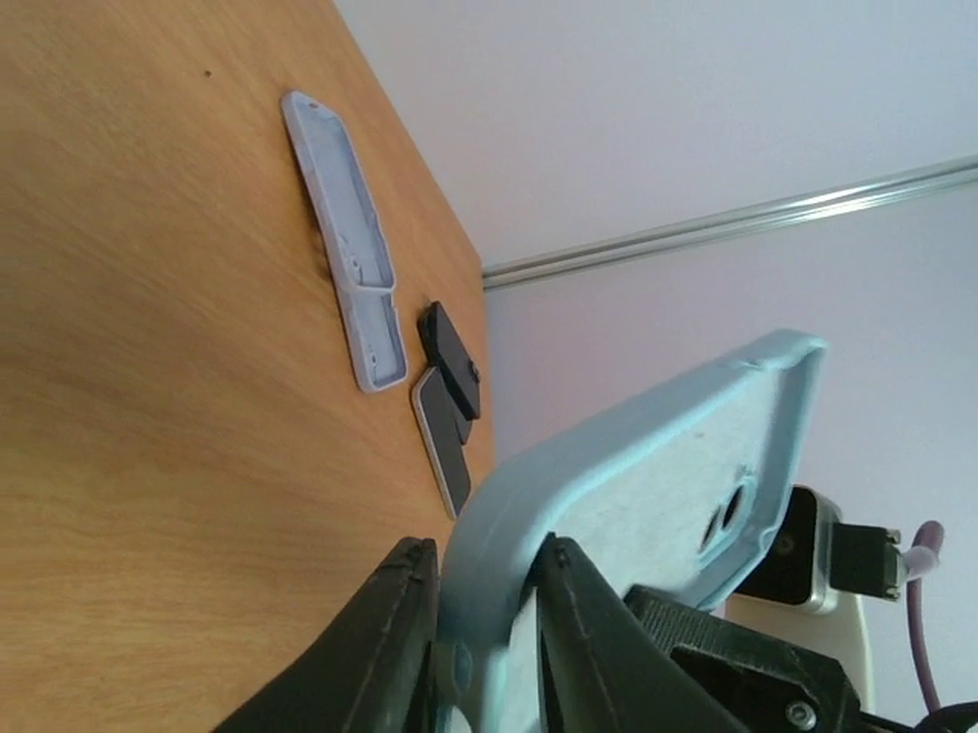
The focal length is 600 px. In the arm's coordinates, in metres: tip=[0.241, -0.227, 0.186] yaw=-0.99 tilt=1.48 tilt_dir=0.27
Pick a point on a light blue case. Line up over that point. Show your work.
Light blue case: pixel (639, 481)
Where the gripper would land: left of the image
Offset right in the image: about 0.021 m
Offset up in the image: about 0.027 m
Image right, in the arm's axes = (cos(yaw), sin(yaw)) = (cos(-0.99), sin(-0.99)) = (0.549, -0.836)
Image up, in the arm's axes = (-sin(yaw), cos(yaw)) = (0.836, 0.549)
Move = offset right * image right + offset up * image up = 0.021 * (0.549, -0.836) + 0.027 * (0.836, 0.549) = (0.034, -0.003) m
New position = tip + move = (0.241, -0.227) + (0.034, -0.003) = (0.275, -0.230) m
Distance to move = sqrt(0.034^2 + (-0.003)^2) = 0.034 m
Lined up to begin with (within 0.02 m)? 0.034 >= 0.02, so no
